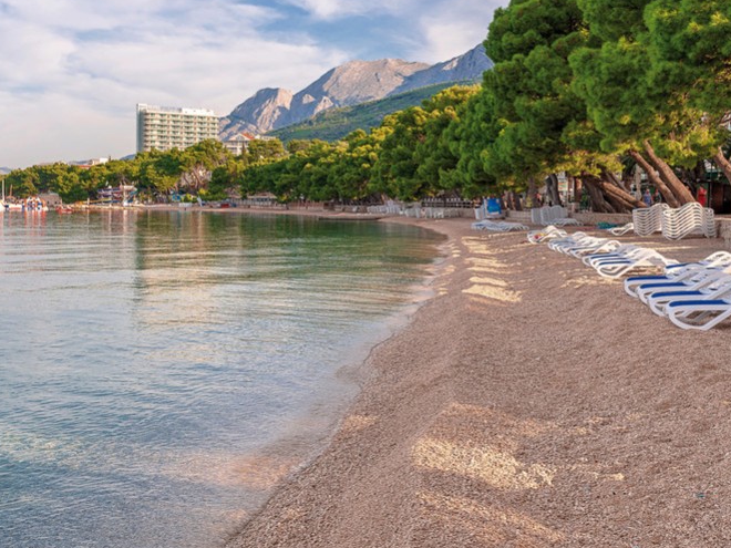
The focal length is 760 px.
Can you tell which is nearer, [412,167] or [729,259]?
[729,259]

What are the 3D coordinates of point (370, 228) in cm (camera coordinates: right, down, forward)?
(44, -325, 5307)

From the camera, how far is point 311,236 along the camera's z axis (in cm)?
4330

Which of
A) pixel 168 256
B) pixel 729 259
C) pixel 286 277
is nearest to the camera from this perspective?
pixel 729 259

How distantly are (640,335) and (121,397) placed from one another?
563 centimetres

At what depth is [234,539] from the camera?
4862 mm

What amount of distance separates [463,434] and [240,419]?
2714 mm

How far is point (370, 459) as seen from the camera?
5826 mm

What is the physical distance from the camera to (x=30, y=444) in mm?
7089

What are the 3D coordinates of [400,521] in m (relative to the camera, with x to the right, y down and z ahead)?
(0.20, 1.34, 4.23)

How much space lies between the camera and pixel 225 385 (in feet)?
29.2

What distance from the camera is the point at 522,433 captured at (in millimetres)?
5669

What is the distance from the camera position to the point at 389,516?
4.41 m

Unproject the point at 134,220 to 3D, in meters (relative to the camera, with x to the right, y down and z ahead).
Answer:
(-22.12, -5.29, 74.82)

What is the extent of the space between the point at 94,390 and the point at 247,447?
3127 millimetres

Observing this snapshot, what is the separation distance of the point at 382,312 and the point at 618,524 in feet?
33.4

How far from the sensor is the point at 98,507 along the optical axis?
218 inches

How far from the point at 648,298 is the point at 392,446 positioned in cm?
436

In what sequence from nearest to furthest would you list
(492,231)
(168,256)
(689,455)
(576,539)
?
(576,539) → (689,455) → (168,256) → (492,231)

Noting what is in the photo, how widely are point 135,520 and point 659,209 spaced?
20.8 m

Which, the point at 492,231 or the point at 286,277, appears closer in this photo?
the point at 286,277

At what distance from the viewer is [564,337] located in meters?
9.06

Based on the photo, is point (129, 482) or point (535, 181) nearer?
point (129, 482)
